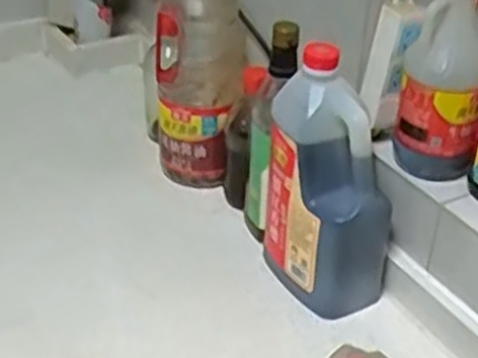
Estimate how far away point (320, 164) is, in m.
0.761
